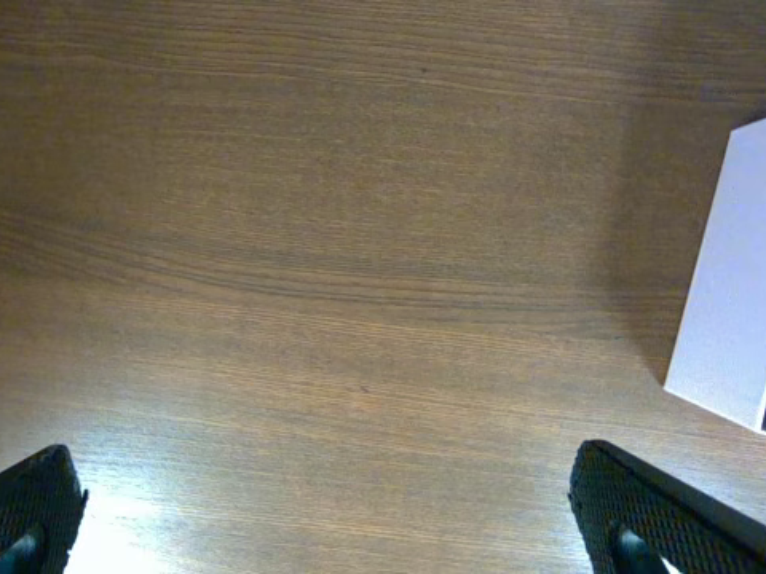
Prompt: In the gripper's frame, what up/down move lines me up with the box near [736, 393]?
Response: down: 11.6 centimeters

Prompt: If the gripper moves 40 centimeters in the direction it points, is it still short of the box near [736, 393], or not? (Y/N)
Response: N

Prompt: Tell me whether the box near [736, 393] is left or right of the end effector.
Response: right

